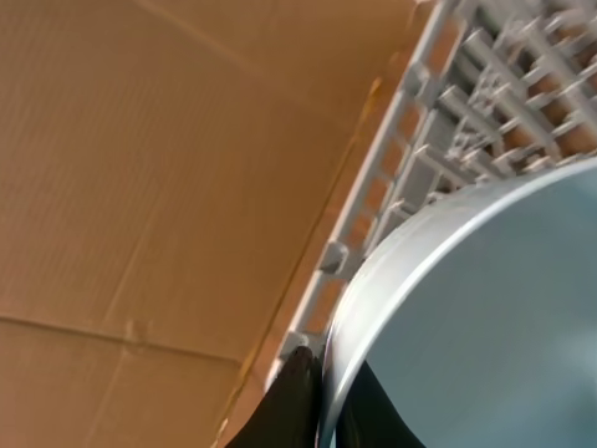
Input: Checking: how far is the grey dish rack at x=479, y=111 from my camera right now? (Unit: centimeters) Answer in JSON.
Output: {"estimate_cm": 35.8}
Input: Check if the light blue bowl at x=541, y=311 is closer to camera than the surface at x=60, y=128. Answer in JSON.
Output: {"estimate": true}
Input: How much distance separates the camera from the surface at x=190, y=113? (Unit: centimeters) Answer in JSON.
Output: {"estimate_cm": 49.2}
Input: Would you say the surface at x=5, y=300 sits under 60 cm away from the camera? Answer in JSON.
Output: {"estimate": true}
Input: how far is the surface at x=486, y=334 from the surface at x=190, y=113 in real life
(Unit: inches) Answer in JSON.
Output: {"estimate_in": 17.6}
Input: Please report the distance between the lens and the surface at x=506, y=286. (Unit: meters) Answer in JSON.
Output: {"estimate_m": 0.121}
